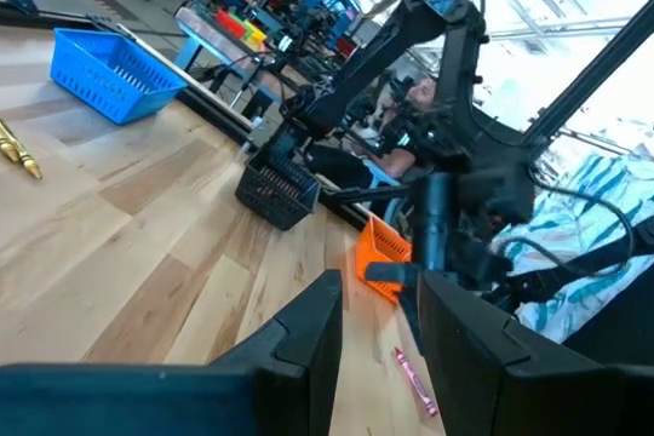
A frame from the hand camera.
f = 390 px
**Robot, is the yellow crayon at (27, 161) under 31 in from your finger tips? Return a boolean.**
true

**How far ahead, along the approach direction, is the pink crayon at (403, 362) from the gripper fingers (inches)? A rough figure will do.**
about 12 in

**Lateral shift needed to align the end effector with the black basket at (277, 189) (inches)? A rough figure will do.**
left: 4 in

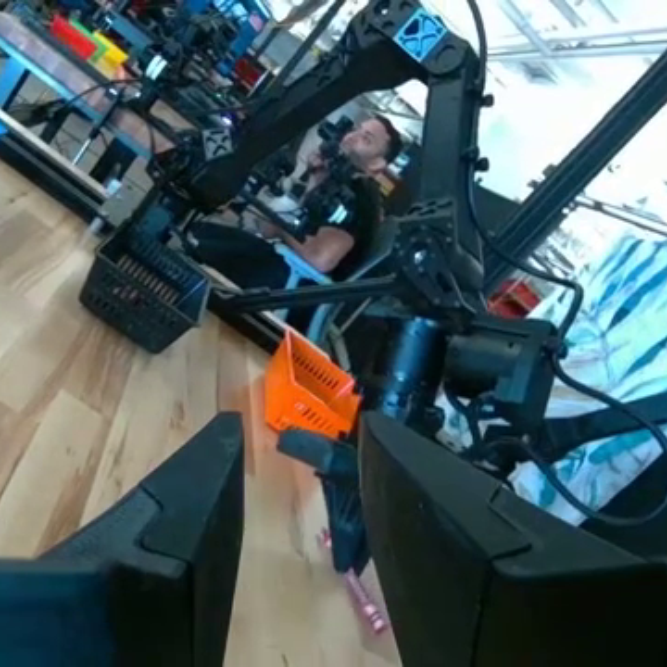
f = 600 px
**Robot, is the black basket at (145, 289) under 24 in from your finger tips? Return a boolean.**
true

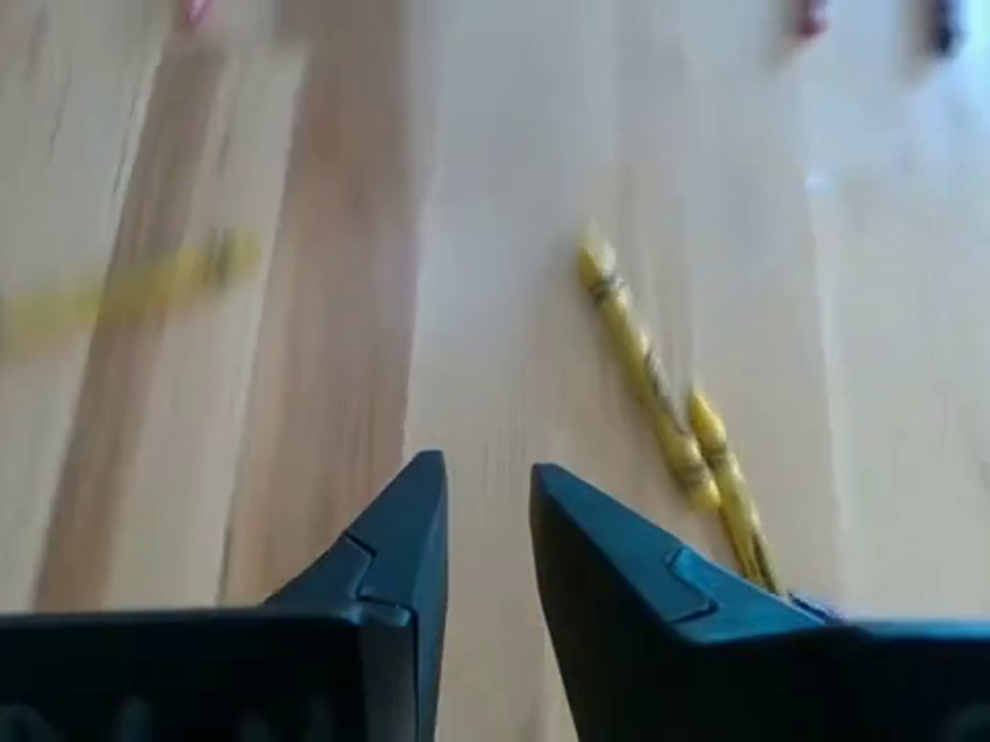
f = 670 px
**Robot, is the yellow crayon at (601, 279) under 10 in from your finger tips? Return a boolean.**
true

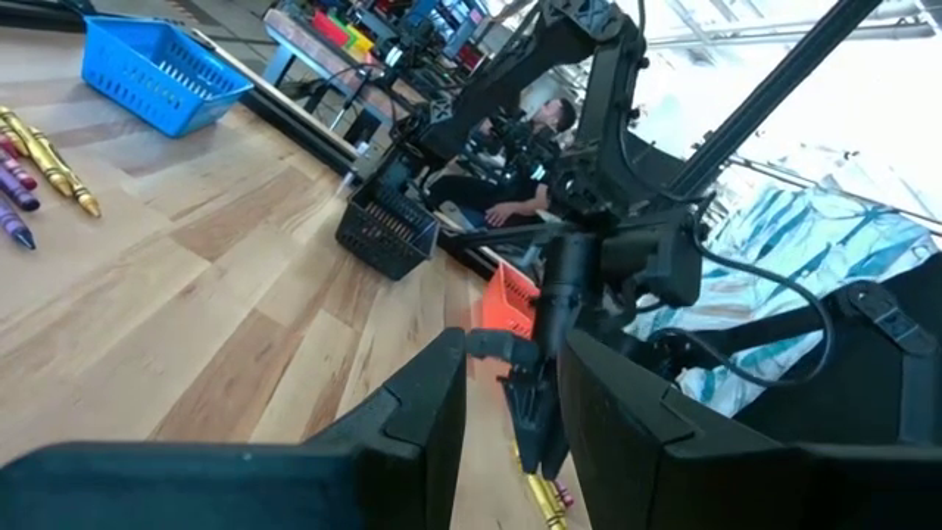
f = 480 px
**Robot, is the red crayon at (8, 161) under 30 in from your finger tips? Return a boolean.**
true

